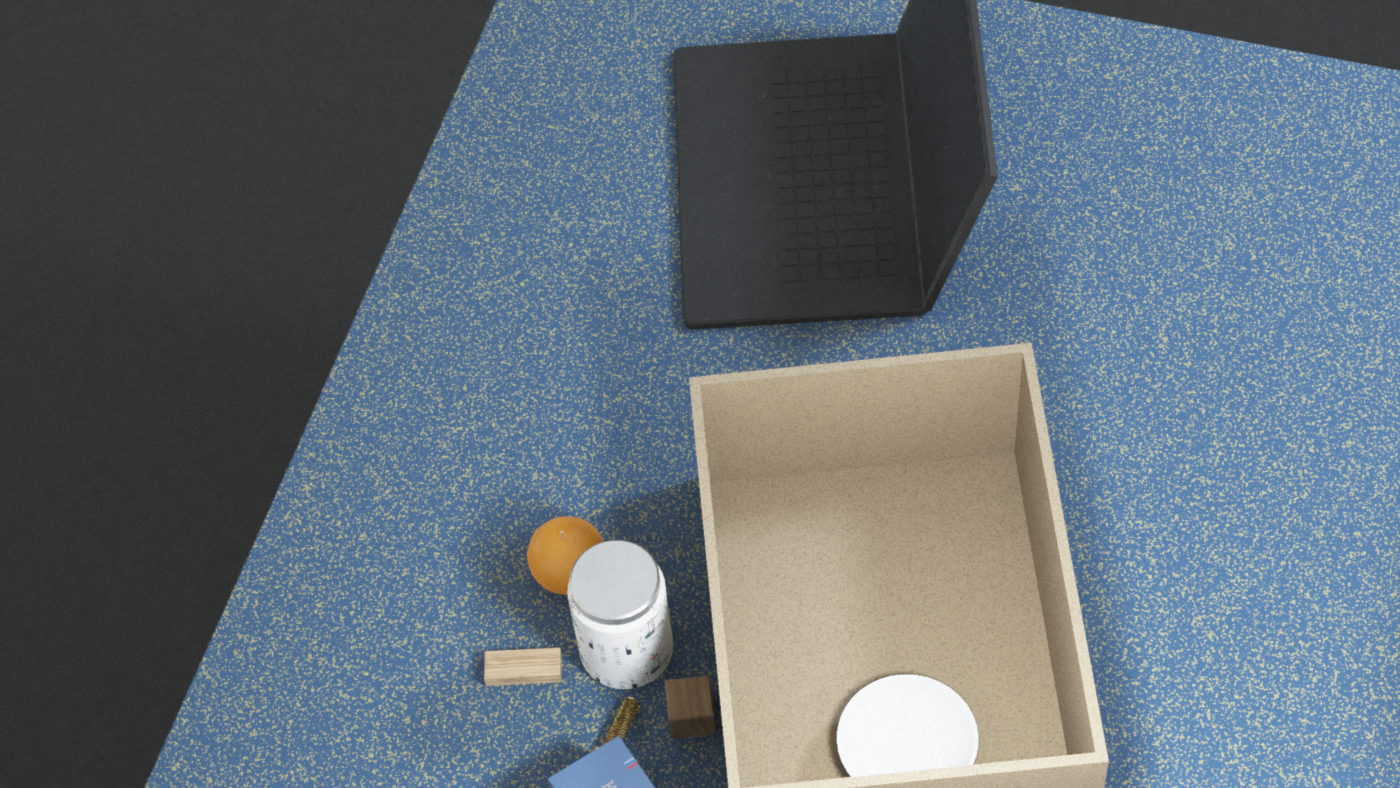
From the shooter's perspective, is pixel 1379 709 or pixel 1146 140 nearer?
pixel 1379 709

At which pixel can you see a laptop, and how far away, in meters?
(831, 170), 2.572 meters

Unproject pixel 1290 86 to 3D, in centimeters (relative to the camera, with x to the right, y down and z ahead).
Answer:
(59.5, -31.0, 261.1)

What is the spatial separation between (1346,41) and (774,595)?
5.702ft

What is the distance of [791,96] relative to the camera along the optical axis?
8.611 ft

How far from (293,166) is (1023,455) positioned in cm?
164.1

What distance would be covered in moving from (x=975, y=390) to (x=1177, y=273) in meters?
0.312

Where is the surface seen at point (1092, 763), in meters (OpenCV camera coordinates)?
(0.309, 0.291, 2.042)

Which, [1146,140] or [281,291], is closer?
[1146,140]

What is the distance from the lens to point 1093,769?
2052 millimetres

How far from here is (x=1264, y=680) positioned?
2.258 meters

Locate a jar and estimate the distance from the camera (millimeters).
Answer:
(620, 614), 2180 millimeters

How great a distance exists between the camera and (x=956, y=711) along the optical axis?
2.229m

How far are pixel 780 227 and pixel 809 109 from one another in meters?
0.151

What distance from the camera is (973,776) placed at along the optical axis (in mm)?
2044

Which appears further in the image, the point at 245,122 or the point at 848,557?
the point at 245,122

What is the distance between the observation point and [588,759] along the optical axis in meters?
2.164

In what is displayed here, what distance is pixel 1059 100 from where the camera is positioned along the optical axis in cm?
261.9

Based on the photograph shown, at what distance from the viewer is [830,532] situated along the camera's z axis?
92.90 inches
